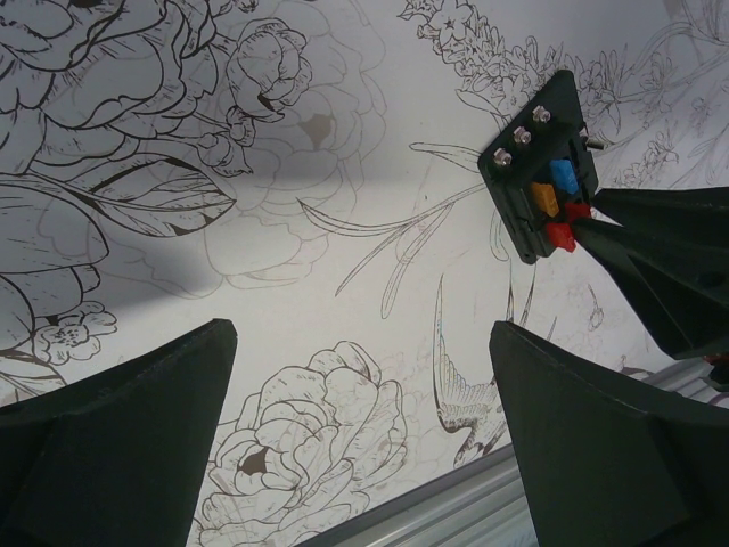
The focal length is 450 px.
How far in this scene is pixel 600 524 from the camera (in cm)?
8.2

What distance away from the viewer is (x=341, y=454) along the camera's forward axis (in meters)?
0.24

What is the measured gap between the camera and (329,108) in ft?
0.55

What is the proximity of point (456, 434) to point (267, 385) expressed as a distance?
0.523 ft

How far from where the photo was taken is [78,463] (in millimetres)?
69

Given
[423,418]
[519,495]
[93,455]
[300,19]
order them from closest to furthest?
[93,455] → [300,19] → [423,418] → [519,495]

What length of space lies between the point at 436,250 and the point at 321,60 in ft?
0.35

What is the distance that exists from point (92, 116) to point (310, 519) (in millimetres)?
226

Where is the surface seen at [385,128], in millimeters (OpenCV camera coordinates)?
(8, -60, 182)

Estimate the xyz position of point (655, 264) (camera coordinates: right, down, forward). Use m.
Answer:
(0.124, -0.004, 0.189)

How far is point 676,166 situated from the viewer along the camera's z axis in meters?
0.33

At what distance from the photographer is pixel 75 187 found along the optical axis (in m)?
0.13

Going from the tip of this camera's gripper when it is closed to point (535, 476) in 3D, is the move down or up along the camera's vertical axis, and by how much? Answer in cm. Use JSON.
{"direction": "down", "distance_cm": 3.3}

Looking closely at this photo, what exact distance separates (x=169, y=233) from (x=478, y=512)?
34.5 cm

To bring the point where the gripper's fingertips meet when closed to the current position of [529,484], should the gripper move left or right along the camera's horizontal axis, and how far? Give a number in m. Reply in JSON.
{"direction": "right", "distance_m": 0.049}

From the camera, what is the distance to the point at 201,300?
167 millimetres

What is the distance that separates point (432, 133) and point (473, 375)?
6.32 inches

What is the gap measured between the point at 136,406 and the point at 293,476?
163 mm

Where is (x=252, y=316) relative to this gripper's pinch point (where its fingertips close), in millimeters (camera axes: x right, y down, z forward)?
(-40, -1, 31)

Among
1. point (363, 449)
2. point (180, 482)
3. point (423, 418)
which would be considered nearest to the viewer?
point (180, 482)

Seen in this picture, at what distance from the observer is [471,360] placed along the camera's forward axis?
278 mm

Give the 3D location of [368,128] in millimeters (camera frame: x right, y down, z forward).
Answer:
(1, -59, 178)

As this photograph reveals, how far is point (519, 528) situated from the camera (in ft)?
1.37

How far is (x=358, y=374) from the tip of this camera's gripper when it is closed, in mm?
84

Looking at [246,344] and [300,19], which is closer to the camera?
[300,19]

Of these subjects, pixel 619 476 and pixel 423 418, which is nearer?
pixel 619 476
